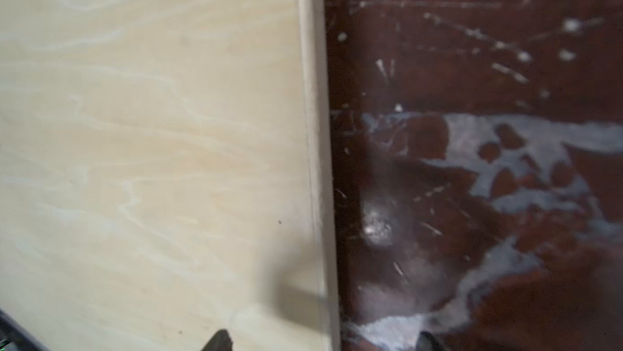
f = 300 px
* **gripper aim correction toward the board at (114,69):** 7.5 cm to the left / 7.0 cm up
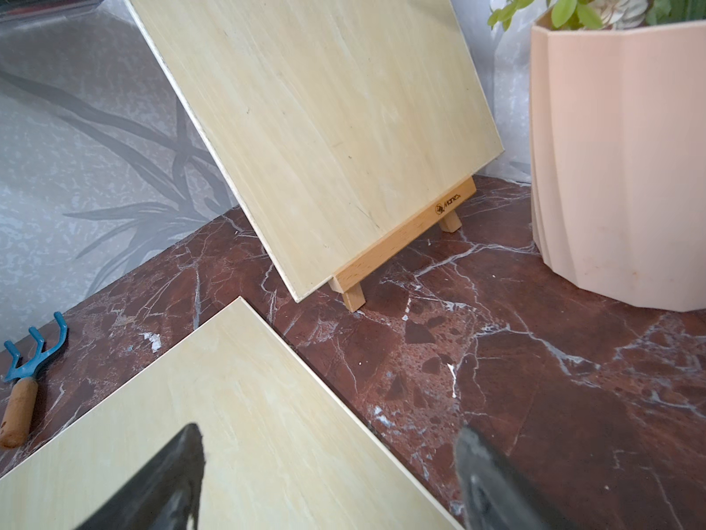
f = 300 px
* **gripper aim correction toward the board at (332,94):** 0.2 cm to the right / 9.8 cm up
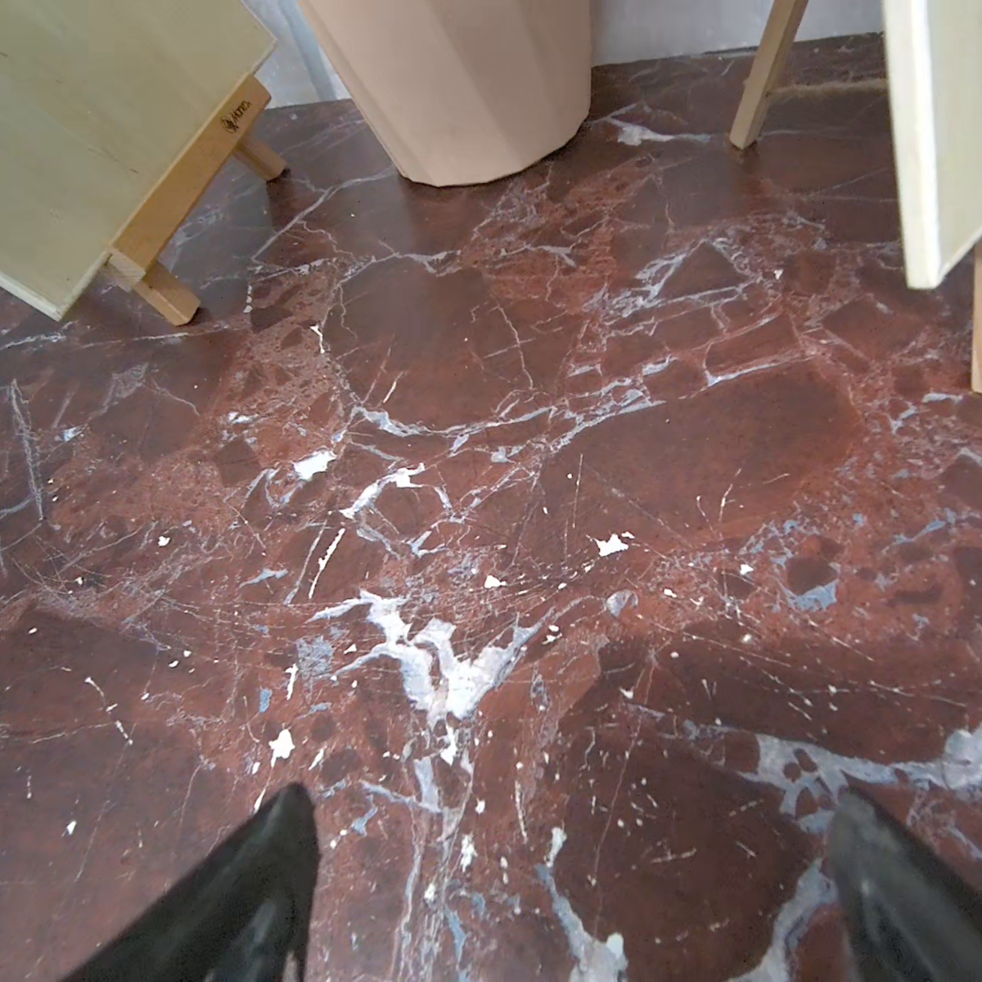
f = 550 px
* **gripper aim correction toward the board at (5,120):** 30.2 cm to the left / 12.3 cm up
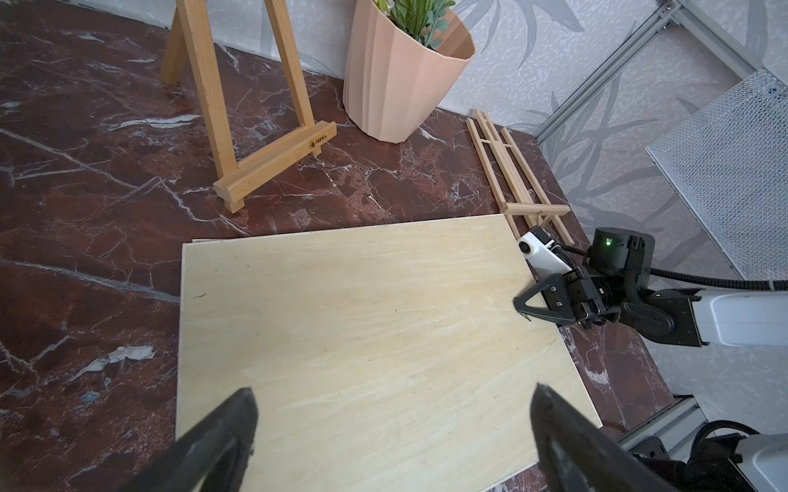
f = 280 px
* **gripper aim correction toward the wooden easel at (190,43):** 17.9 cm to the left / 12.7 cm up
